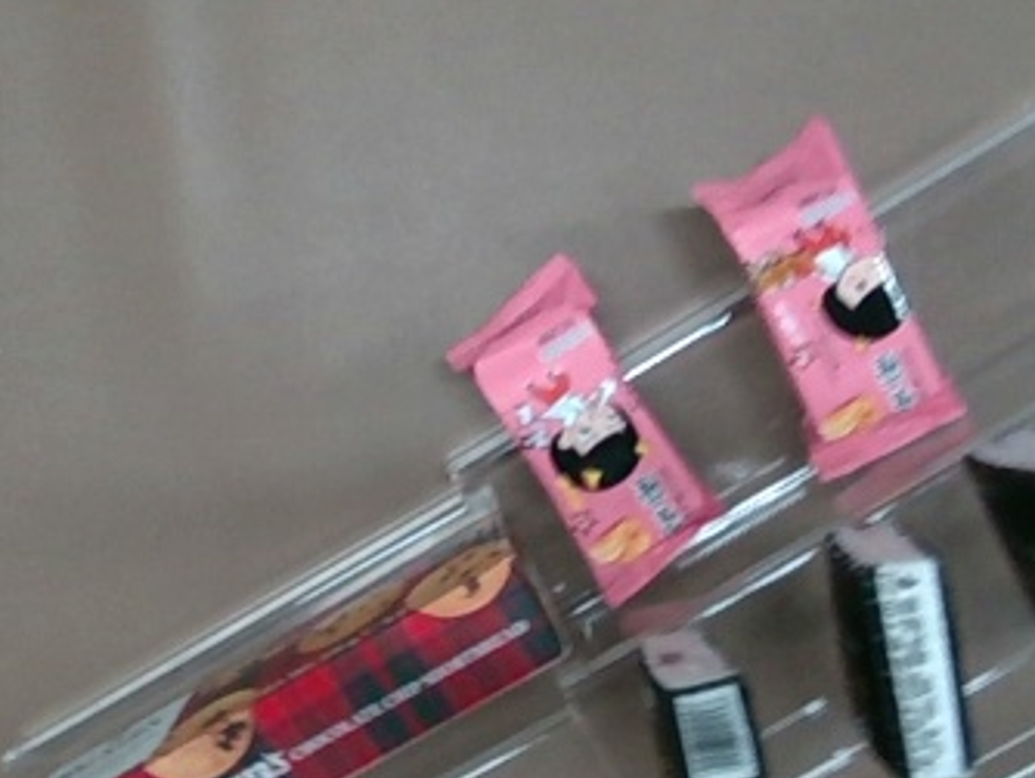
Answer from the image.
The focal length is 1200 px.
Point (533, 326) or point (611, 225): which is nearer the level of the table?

point (611, 225)

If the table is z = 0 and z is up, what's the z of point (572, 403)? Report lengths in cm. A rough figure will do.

about 7 cm

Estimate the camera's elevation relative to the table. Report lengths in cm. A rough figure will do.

about 51 cm

